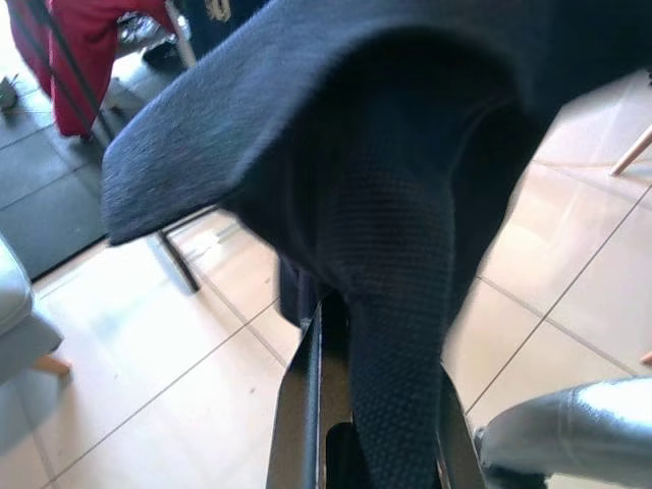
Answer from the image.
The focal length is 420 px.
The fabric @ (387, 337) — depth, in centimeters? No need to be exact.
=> 6
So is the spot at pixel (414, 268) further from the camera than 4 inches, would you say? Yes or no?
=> No
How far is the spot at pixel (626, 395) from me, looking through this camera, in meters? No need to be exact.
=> 0.37
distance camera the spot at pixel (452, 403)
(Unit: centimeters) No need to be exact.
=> 6
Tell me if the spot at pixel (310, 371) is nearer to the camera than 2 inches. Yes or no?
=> No
